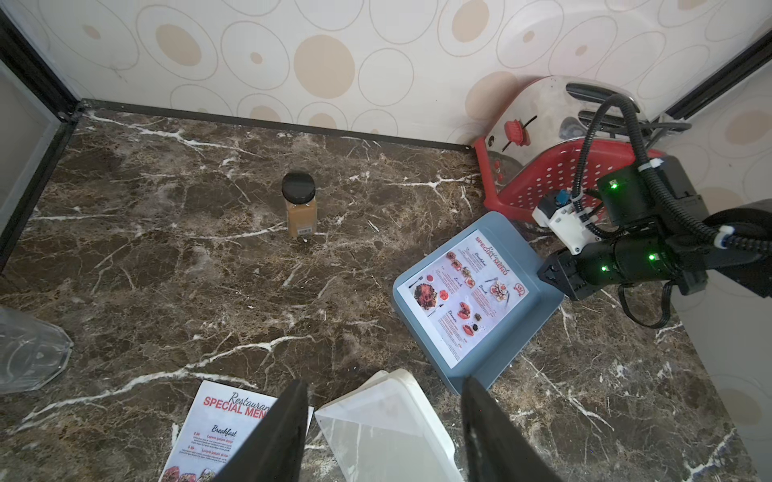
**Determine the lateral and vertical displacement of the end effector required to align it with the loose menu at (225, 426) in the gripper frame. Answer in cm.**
18.5 cm left; 23.9 cm down

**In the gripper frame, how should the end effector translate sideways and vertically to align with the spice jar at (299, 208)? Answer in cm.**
11.1 cm left; 3.9 cm down

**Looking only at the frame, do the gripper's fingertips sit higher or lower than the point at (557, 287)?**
lower

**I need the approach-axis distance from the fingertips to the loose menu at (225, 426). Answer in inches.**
5.1 in

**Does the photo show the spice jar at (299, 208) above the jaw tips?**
yes

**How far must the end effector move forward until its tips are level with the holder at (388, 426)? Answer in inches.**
2.5 in

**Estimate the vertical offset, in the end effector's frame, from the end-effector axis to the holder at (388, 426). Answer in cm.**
12.8 cm down

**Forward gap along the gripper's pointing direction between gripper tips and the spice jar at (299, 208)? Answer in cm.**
28.0 cm

